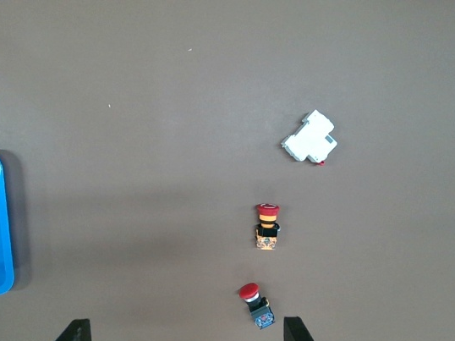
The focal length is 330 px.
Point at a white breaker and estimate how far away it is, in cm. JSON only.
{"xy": [310, 137], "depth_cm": 53.5}
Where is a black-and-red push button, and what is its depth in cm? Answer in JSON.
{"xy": [255, 305], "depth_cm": 59.4}
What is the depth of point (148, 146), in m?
0.575
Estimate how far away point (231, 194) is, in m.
0.586
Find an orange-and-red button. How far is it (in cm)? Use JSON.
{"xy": [268, 226], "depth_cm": 56.7}
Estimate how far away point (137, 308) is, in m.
0.625
